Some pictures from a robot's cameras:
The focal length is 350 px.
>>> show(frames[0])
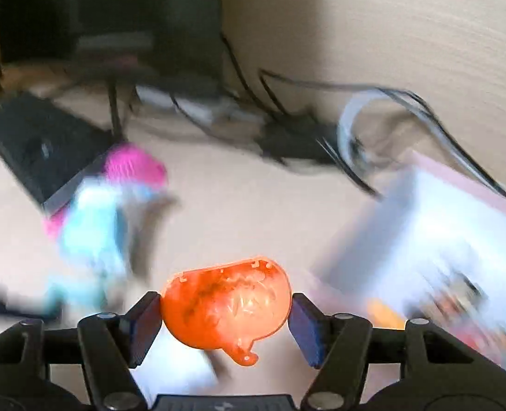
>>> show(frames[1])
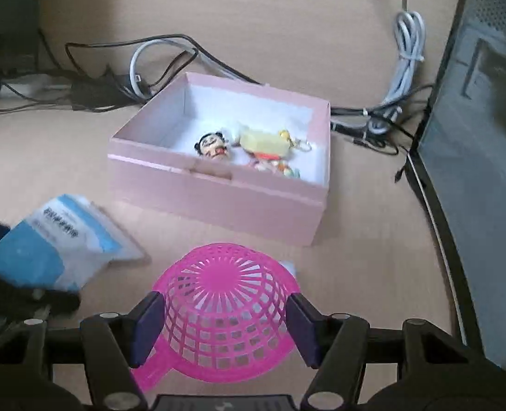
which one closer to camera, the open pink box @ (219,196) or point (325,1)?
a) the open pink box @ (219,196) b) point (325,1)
a) the open pink box @ (219,196)
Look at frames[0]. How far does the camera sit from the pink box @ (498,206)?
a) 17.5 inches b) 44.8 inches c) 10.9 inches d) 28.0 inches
c) 10.9 inches
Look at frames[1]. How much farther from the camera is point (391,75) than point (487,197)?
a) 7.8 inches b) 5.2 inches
a) 7.8 inches
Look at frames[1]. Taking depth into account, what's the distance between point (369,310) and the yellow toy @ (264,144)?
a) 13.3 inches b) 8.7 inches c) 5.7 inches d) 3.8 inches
b) 8.7 inches
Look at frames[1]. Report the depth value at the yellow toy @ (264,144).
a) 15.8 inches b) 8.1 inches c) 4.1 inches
a) 15.8 inches
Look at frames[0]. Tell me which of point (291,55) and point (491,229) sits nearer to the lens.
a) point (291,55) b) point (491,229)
b) point (491,229)
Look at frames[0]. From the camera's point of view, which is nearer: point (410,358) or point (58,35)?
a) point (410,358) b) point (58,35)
a) point (410,358)
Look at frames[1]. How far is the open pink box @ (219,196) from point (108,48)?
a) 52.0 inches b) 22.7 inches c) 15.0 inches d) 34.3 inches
c) 15.0 inches
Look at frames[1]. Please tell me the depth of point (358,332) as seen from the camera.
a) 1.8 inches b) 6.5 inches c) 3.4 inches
c) 3.4 inches
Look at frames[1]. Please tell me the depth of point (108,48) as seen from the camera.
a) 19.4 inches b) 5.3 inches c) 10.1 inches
a) 19.4 inches
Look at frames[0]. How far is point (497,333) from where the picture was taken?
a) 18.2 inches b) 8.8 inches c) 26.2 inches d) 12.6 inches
b) 8.8 inches
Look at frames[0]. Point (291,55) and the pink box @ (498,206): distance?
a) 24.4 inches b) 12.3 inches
b) 12.3 inches
